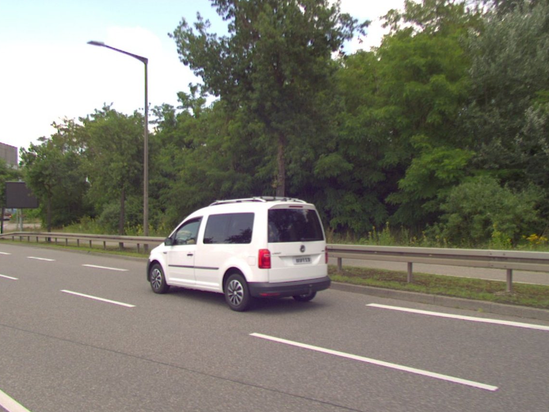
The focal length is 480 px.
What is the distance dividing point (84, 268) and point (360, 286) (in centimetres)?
1255

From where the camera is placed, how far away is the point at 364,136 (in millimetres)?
20214

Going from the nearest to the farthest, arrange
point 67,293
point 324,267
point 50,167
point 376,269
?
point 324,267
point 376,269
point 67,293
point 50,167

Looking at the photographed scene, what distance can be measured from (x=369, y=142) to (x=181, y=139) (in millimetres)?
18631

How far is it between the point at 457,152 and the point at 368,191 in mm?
4910

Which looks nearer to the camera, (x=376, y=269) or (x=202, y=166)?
(x=376, y=269)

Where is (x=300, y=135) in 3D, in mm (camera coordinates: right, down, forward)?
(702, -1900, 13368)

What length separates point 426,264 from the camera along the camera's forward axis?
9.48m

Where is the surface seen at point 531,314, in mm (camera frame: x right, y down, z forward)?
(3801, 1572, 7391)

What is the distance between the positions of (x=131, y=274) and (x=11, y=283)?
3.53 metres

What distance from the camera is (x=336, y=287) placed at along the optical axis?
6772mm

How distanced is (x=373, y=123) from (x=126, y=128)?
11.6 metres

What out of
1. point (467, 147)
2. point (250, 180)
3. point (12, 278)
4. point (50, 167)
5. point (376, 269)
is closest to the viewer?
point (376, 269)

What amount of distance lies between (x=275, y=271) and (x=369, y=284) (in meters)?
1.41

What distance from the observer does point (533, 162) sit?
18013 mm

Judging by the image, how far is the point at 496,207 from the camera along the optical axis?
638 inches

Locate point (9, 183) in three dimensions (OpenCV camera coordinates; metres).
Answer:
(-22.93, -1.86, 39.79)

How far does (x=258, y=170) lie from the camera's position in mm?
22896

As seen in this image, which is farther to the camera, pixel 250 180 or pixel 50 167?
pixel 50 167

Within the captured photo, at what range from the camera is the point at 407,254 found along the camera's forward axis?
962 centimetres

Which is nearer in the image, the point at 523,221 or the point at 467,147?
the point at 523,221

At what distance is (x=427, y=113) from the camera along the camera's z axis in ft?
66.9

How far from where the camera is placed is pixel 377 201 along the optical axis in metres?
22.5
